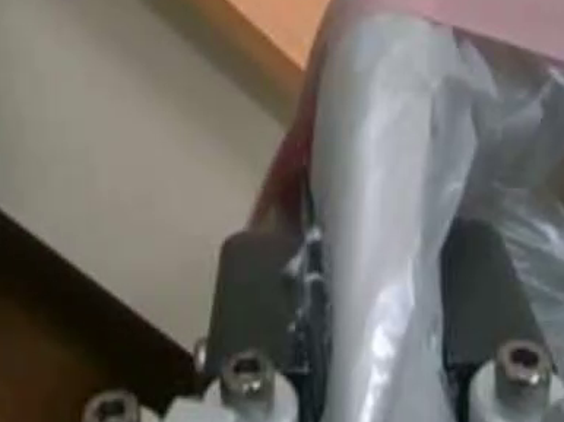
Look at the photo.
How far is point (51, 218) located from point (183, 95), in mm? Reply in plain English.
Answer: distance from point (51, 218) to point (183, 95) is roughly 103 millimetres
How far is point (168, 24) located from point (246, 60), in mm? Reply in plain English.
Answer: distance from point (168, 24) to point (246, 60) is roughly 44 millimetres
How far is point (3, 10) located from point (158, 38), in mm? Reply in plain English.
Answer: distance from point (3, 10) to point (158, 38) is roughly 82 millimetres
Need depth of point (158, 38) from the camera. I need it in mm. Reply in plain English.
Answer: From the viewpoint of this photo, point (158, 38) is 381 millimetres away.
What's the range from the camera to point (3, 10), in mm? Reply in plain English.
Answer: The distance between the lens and point (3, 10) is 375 millimetres.
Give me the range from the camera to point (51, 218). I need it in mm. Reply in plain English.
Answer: Measured from the camera, point (51, 218) is 427 millimetres away.
